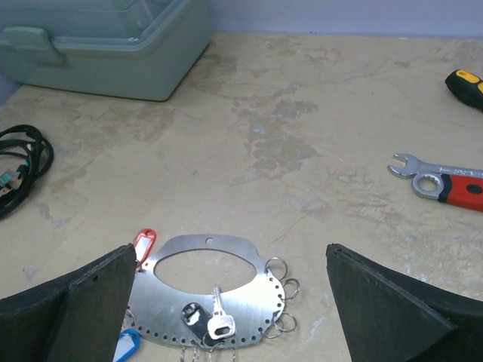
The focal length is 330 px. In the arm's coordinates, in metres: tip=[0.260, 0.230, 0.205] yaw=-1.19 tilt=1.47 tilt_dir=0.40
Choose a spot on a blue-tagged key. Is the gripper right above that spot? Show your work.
Blue-tagged key: pixel (128, 343)
Spot straight below the gripper: (278, 339)
Gap right in the picture ~ -0.143 m
Gap up in the picture ~ 0.001 m
Picture right, in the arm's axes = (cos(yaw), sin(yaw)) = (cos(-1.19), sin(-1.19)) = (0.372, -0.928)
Picture up, in the arm's axes = (-sin(yaw), cos(yaw)) = (0.928, 0.372)
Move = gap right * picture right + gap up * picture up = -0.143 * (0.372, -0.928) + 0.001 * (0.928, 0.372) = (-0.052, 0.133) m
New position = tip + move = (0.260, 0.230) + (-0.052, 0.133) = (0.208, 0.363) m
Length of the move = sqrt((-0.052)**2 + 0.133**2) = 0.143 m
Lined up (within 0.02 m)? 0.143 >= 0.02, so no
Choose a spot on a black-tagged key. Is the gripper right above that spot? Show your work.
Black-tagged key: pixel (195, 316)
Spot straight below the gripper: (278, 339)
Gap right in the picture ~ -0.079 m
Gap up in the picture ~ 0.024 m
Picture right, in the arm's axes = (cos(yaw), sin(yaw)) = (cos(-1.19), sin(-1.19)) = (0.372, -0.928)
Picture up, in the arm's axes = (-sin(yaw), cos(yaw)) = (0.928, 0.372)
Move = gap right * picture right + gap up * picture up = -0.079 * (0.372, -0.928) + 0.024 * (0.928, 0.372) = (-0.007, 0.082) m
New position = tip + move = (0.260, 0.230) + (-0.007, 0.082) = (0.253, 0.312) m
Length of the move = sqrt((-0.007)**2 + 0.082**2) = 0.082 m
Lined up (within 0.02 m)? 0.082 >= 0.02, so no
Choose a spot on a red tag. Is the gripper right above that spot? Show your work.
Red tag: pixel (146, 237)
Spot straight below the gripper: (278, 339)
Gap right in the picture ~ -0.147 m
Gap up in the picture ~ 0.118 m
Picture right, in the arm's axes = (cos(yaw), sin(yaw)) = (cos(-1.19), sin(-1.19)) = (0.372, -0.928)
Picture up, in the arm's axes = (-sin(yaw), cos(yaw)) = (0.928, 0.372)
Move = gap right * picture right + gap up * picture up = -0.147 * (0.372, -0.928) + 0.118 * (0.928, 0.372) = (0.055, 0.180) m
New position = tip + move = (0.260, 0.230) + (0.055, 0.180) = (0.315, 0.410) m
Length of the move = sqrt(0.055**2 + 0.180**2) = 0.188 m
Lined up (within 0.02 m)? 0.188 >= 0.02, so no
